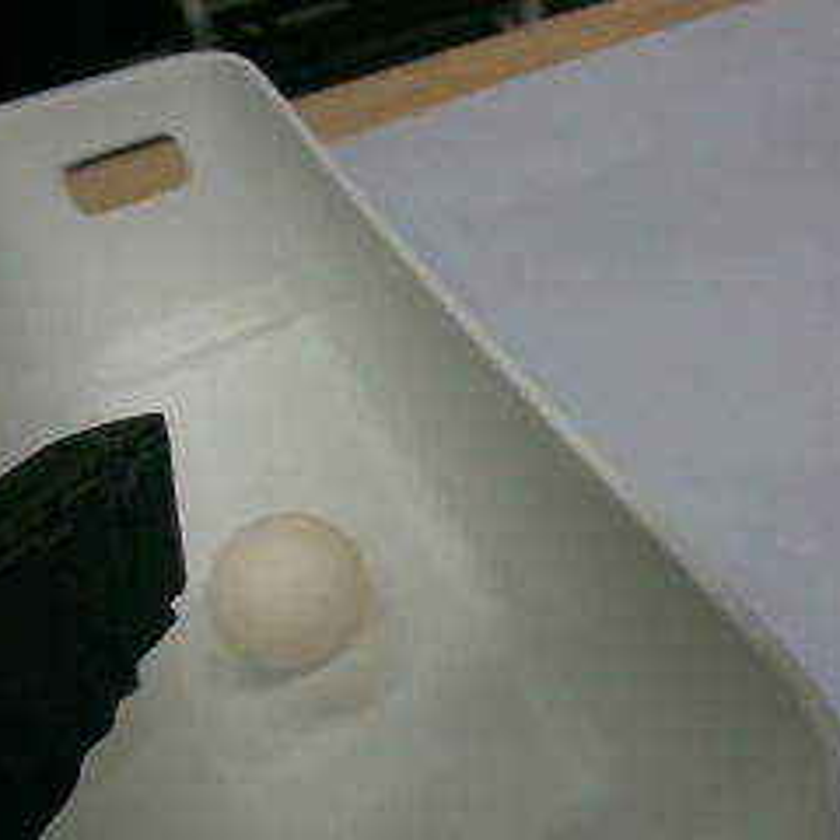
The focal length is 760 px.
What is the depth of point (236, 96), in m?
0.252
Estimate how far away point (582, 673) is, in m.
0.186
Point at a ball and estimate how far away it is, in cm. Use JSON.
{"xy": [288, 589], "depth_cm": 18.4}
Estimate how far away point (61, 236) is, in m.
0.262
